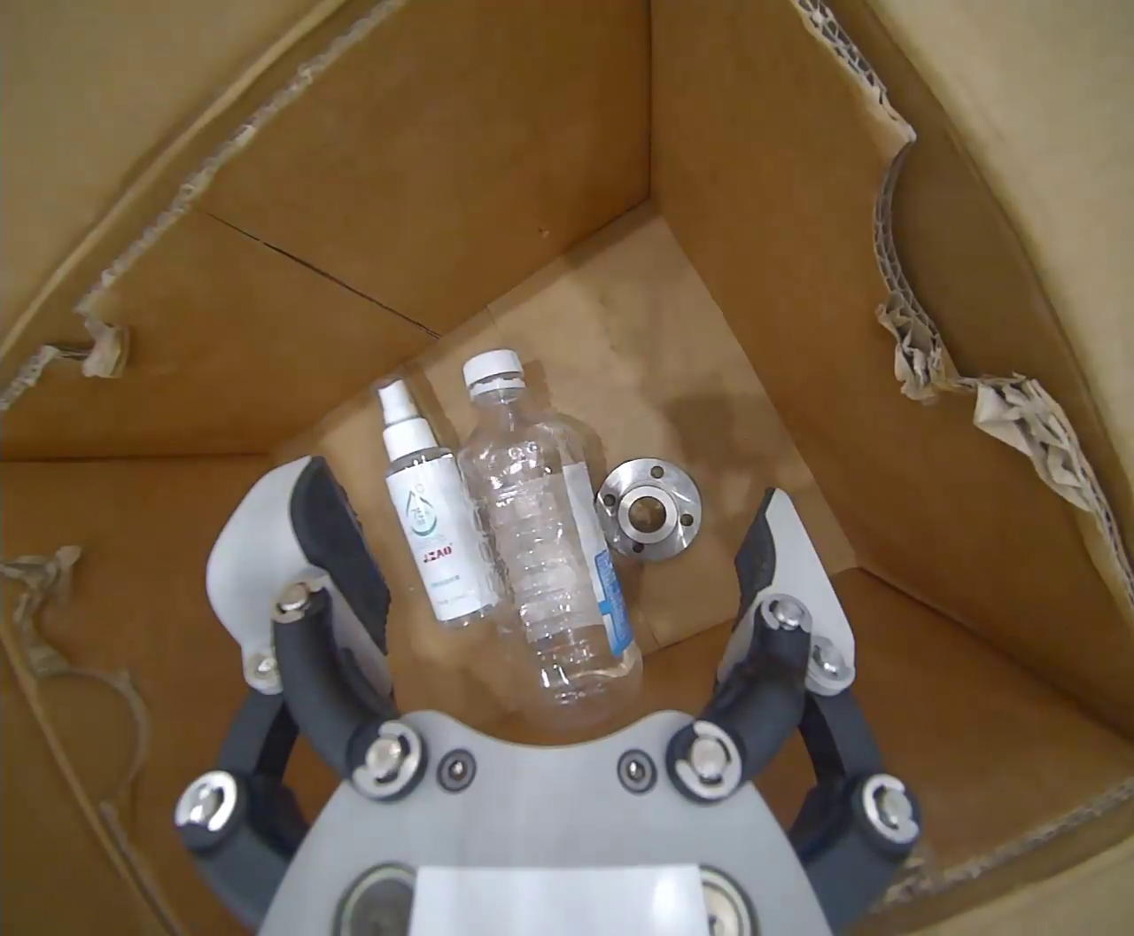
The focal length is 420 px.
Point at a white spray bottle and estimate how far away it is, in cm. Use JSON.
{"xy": [435, 508], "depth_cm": 22.0}
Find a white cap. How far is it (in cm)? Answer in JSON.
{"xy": [498, 362], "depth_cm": 21.4}
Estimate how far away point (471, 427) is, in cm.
24.9
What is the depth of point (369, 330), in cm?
22.3
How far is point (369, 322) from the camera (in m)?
0.22
